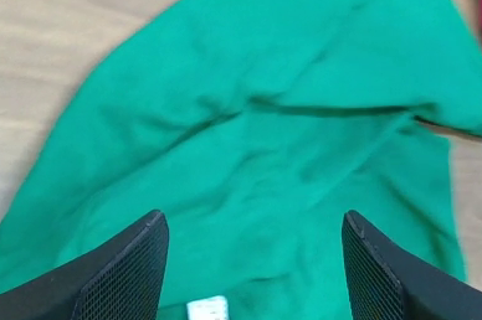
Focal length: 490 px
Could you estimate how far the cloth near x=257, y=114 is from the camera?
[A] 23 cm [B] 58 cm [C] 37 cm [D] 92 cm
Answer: C
